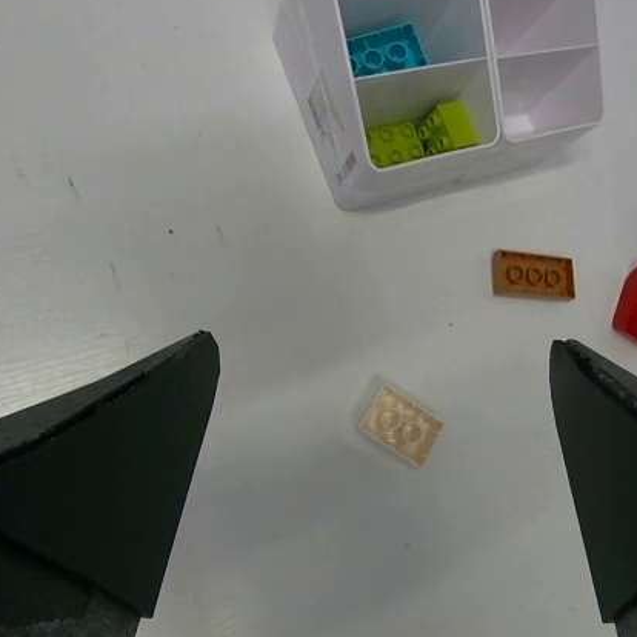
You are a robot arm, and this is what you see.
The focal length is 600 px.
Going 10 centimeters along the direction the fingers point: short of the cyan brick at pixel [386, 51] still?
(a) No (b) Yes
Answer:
b
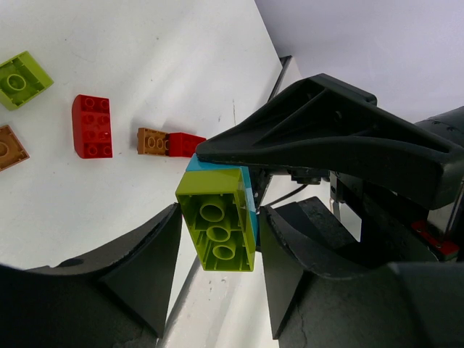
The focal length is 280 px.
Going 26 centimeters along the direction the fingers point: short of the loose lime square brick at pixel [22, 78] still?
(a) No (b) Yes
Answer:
a
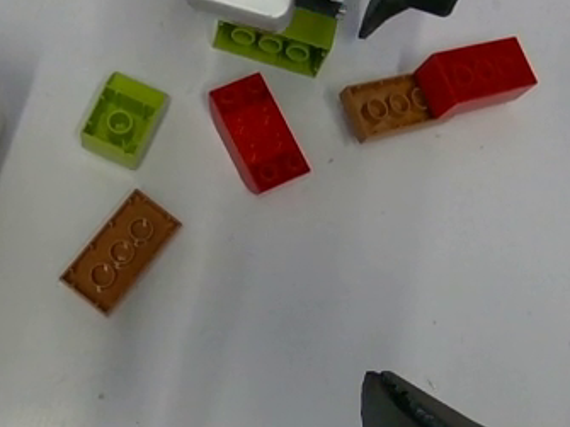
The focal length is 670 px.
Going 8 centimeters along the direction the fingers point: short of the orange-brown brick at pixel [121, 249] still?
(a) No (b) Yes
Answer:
b
